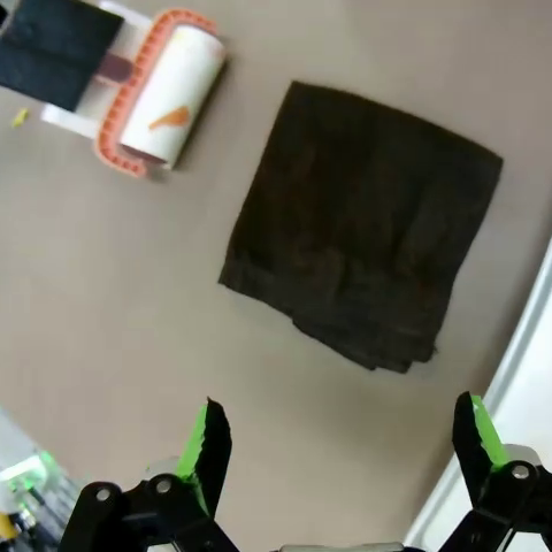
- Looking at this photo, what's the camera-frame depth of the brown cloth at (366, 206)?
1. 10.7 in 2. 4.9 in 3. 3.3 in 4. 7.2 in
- 1.
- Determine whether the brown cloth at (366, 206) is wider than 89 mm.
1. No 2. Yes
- 2.
